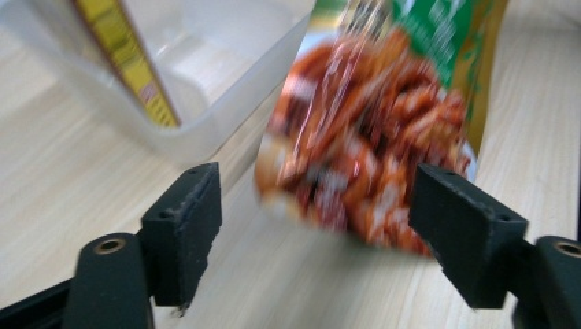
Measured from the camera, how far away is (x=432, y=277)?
0.180 meters

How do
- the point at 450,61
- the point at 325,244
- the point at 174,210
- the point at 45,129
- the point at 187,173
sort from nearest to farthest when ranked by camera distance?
1. the point at 174,210
2. the point at 187,173
3. the point at 450,61
4. the point at 325,244
5. the point at 45,129

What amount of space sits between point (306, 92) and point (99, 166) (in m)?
0.180

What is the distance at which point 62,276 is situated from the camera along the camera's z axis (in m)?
0.181

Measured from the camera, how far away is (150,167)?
0.225 m

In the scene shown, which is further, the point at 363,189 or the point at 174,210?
the point at 363,189

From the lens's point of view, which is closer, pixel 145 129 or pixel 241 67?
pixel 145 129

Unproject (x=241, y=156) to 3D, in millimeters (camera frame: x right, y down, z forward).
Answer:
(-38, -6, 231)

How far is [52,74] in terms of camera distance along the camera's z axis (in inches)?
11.26

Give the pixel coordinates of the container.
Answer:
(170, 88)

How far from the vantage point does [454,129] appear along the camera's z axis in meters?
0.164

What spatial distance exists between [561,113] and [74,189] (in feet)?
1.307

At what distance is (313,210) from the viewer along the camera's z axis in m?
0.143

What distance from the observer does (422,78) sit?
15.6cm

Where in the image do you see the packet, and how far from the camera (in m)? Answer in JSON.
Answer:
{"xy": [370, 137], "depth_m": 0.148}

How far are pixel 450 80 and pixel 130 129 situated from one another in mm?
207

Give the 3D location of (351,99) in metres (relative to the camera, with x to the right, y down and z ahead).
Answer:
(0.029, -0.031, 0.141)

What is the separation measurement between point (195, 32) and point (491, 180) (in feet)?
1.033

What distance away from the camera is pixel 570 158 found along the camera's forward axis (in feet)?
0.751
